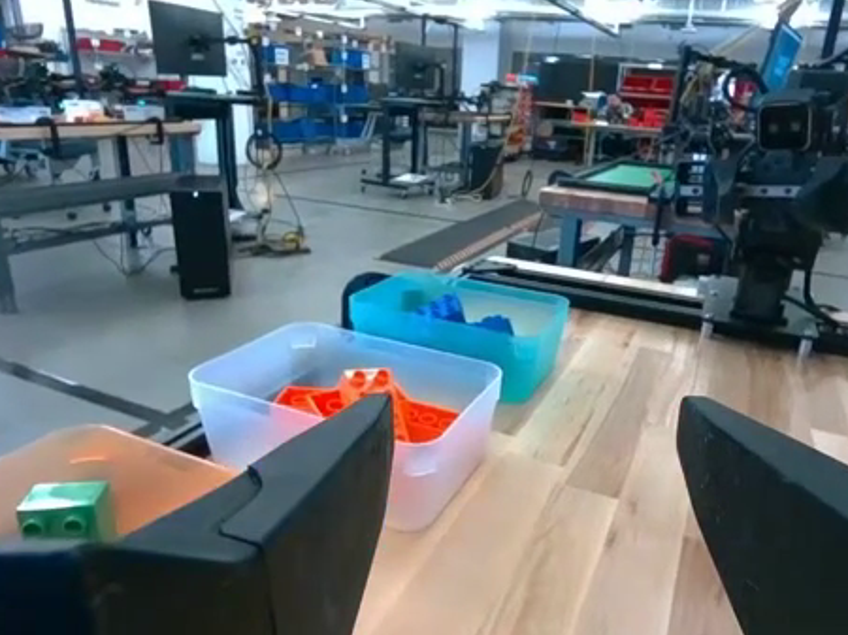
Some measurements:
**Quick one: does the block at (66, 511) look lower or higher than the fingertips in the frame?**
lower

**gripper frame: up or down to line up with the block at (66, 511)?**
down

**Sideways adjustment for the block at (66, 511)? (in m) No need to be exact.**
left by 0.20

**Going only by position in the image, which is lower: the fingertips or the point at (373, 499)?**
the point at (373, 499)

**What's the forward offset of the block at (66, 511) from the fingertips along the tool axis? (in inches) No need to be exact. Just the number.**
5

